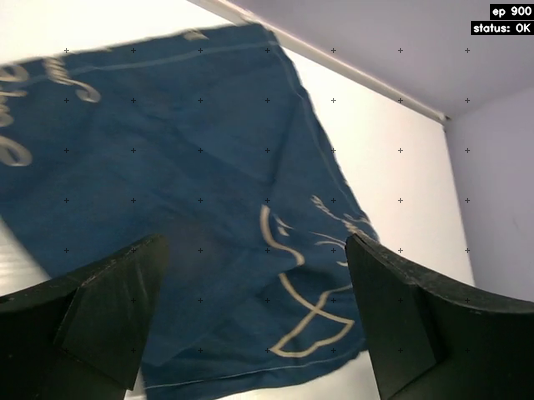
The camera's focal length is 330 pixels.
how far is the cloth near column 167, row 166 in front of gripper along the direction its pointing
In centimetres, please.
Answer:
Approx. 13.4 centimeters
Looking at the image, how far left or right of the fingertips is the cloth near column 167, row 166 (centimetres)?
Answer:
Left 8.7 centimeters
